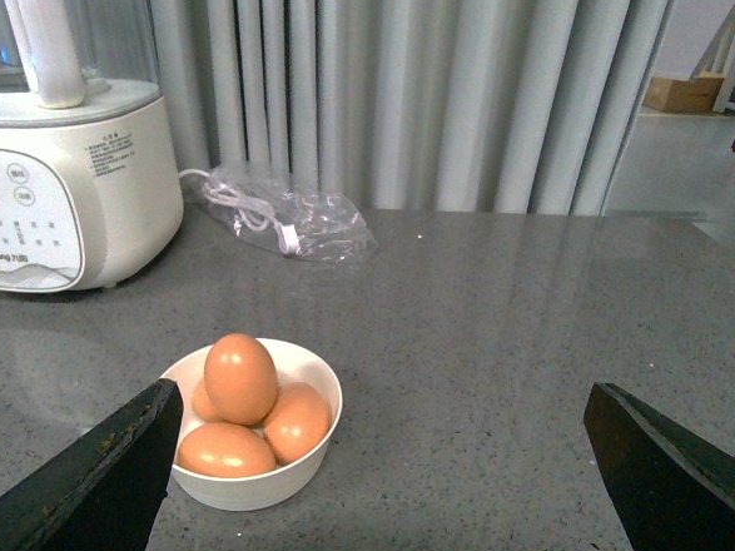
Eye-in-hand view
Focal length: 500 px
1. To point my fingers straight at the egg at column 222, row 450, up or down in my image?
Down.
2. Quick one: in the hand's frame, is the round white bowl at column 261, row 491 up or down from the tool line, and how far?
Down 16.4 cm.
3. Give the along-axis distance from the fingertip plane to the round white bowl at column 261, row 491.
Approximately 10.2 cm.
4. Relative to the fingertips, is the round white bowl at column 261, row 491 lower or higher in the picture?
Lower.
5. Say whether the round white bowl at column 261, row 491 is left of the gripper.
Yes.
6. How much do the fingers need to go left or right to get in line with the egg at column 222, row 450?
Left 7.2 cm.
